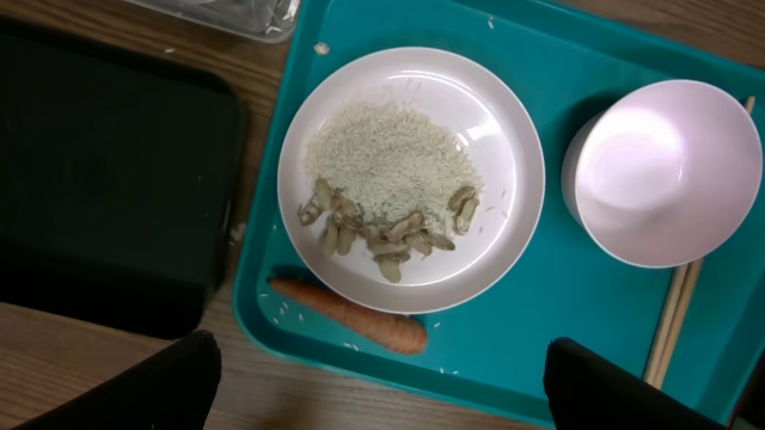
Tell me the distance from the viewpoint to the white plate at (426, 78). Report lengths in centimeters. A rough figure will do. 27cm.
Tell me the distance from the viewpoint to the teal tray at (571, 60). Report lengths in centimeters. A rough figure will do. 27cm.
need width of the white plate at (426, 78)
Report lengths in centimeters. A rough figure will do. 19cm.
